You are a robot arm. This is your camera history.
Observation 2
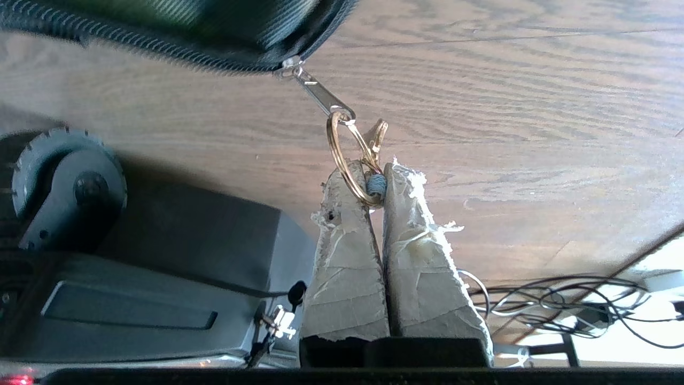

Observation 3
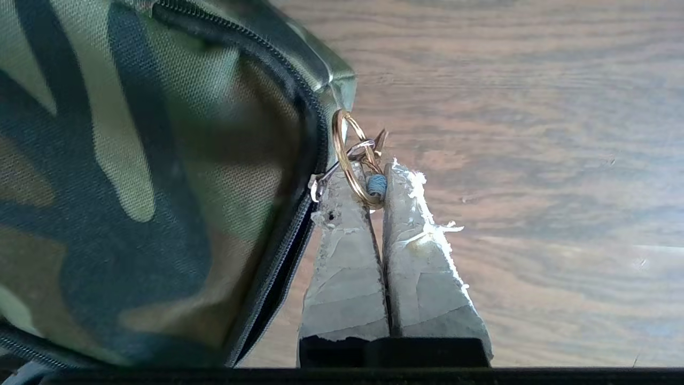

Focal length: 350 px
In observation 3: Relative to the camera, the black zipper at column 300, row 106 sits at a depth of 12.9 cm.
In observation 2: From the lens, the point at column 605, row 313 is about 78.0 cm away.
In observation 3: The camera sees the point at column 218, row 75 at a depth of 12.7 cm.
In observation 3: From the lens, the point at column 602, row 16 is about 24.1 cm away.
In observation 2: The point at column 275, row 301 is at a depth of 37.3 cm.
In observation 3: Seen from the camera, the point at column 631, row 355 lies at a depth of 34.2 cm.
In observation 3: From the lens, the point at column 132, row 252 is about 16.9 cm away.
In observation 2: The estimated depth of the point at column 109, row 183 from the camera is 41.3 cm.
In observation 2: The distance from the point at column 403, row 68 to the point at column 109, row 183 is 36.5 cm.
